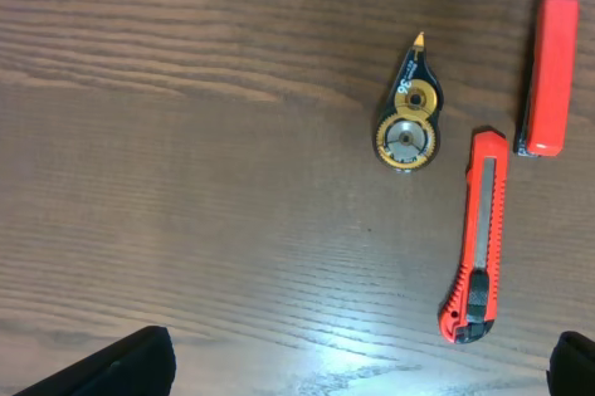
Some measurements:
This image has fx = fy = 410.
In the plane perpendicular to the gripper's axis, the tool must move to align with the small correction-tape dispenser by 3.5 cm right and 0.7 cm up.
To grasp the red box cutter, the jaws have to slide right.
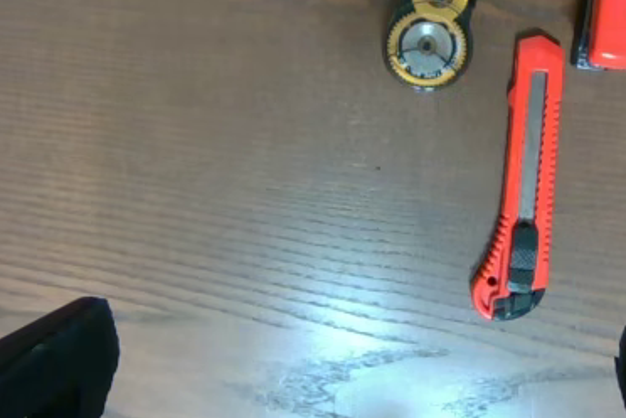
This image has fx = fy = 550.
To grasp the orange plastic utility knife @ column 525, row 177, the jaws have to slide right.
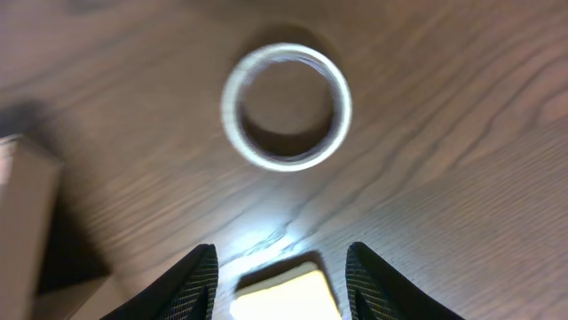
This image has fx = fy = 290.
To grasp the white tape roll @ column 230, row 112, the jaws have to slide left.
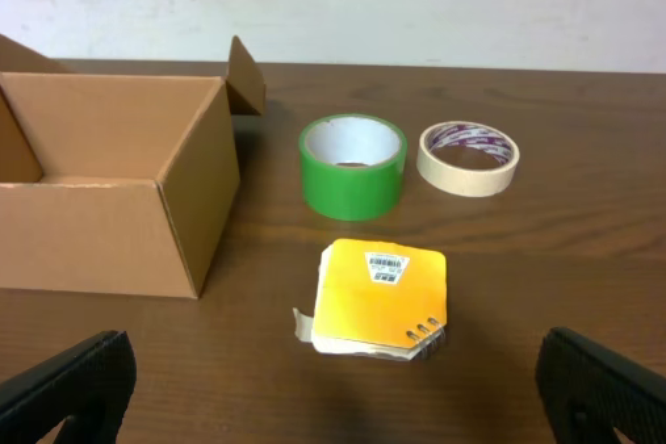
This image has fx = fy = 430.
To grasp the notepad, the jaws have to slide right.
